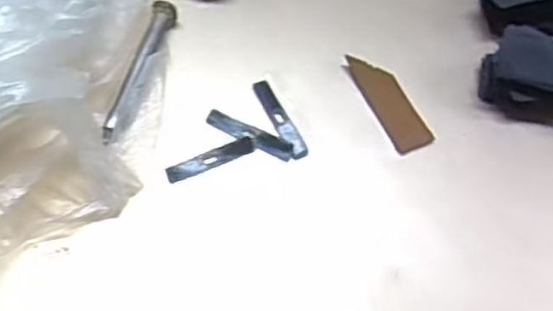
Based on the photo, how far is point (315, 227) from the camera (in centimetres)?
38.3

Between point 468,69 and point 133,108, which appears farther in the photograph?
point 468,69

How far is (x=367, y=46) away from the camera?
0.44 meters

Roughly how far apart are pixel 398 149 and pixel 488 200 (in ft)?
0.19

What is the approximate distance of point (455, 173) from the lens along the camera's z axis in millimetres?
407

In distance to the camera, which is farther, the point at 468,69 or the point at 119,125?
the point at 468,69

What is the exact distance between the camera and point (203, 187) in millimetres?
385

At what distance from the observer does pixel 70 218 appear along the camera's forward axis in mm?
359

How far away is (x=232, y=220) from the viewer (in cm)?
38.0

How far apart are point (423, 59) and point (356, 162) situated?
0.284 feet

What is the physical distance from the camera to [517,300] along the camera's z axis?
0.38 metres

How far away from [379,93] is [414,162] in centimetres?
4.8

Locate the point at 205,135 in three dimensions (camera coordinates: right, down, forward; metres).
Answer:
(-0.041, -0.012, 0.396)

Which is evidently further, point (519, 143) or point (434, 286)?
point (519, 143)

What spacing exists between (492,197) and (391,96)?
0.269 feet

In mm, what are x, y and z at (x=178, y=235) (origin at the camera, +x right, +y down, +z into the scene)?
(-54, 44, 374)

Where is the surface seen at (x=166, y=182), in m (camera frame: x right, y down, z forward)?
(-0.063, 0.015, 0.384)

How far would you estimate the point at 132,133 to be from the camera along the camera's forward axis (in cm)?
38.8

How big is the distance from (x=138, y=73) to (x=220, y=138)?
0.204 ft

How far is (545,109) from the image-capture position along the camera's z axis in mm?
416

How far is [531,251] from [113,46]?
0.26 m
